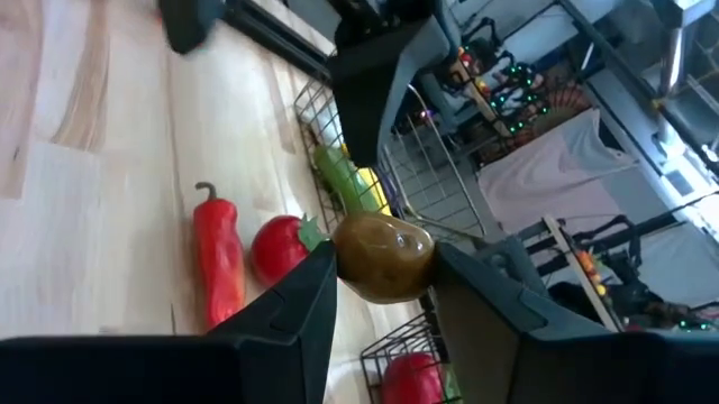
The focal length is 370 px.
Question: Give me the direct distance from point (534, 271) to point (585, 189). Give it in meters.
Answer: 1.82

Question: Check whether the distance from the camera to point (526, 144) exceeds 2 m. (Y/N)
Answer: Y.

Question: How far from the camera would you say point (627, 132) is (meters)?
Answer: 3.84

Question: Depth of point (534, 271) from the viewer (meters)?
Answer: 2.64

Question: what is distance of point (585, 189) to the camera
Give it in meters.
Answer: 3.89

Question: Please determine how far apart point (528, 202) and point (502, 108) are. Give it in meters.
Answer: 1.31

Question: What is the distance between the camera and point (502, 108) (meters)?
Answer: 3.46

Question: Tell me the distance from the camera to point (611, 83). Give it in meters.
Answer: 3.99

